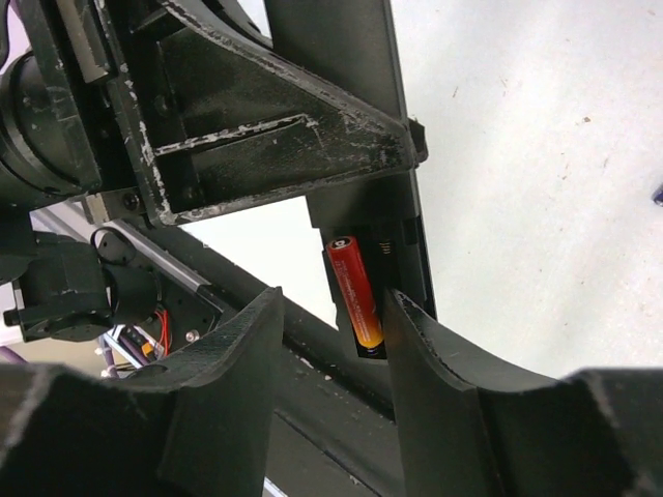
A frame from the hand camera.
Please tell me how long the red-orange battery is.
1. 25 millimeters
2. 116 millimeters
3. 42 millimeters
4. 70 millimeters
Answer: 3. 42 millimeters
